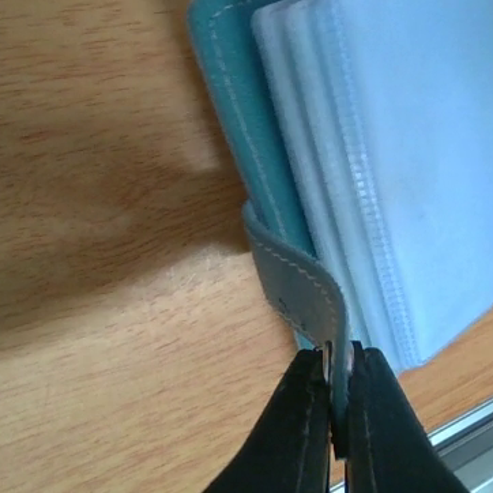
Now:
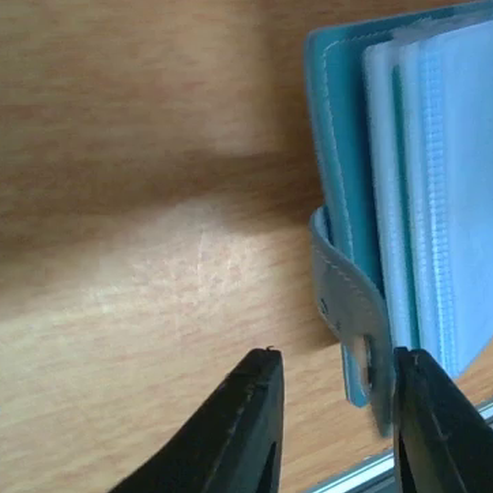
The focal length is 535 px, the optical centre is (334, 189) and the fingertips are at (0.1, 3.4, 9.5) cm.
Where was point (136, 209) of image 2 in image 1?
[87, 212]
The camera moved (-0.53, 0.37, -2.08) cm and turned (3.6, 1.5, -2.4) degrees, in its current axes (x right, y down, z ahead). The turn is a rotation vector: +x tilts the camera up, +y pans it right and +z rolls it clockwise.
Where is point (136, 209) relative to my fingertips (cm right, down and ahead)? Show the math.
Same point in image 1: (87, 212)
Lens distortion: small
Corrected for the turn = (87, 212) rotated by (-3.6, -1.5, 2.4) degrees = (67, 235)
Shift in x = 67 − 136 = -69 px
Pixels from centre = 67 − 334 = -267 px
Depth = (focal length × move right − pixels from centre × move ahead) ÷ shift = (535 × (-0.53) − (-267) × (-2.08)) ÷ (-69) = (-283.55 − 555.36) ÷ (-69) = -838.91 ÷ (-69) = 12.2 cm
Right of the camera = (x − centre x) × depth ÷ focal length = (136 − 334) × 12.2 ÷ 535 = -4.5 cm
Down from the camera = (y − centre y) × depth ÷ focal length = (209 − 189) × 12.2 ÷ 535 = 0.5 cm
Offset = (right, down, depth) − fingertips = (-4.5, 0.5, 12.2) − (0.1, 3.4, 9.5) = (-4.6, -2.9, 2.7) cm
If I closed now, would that point be between the fingertips? no
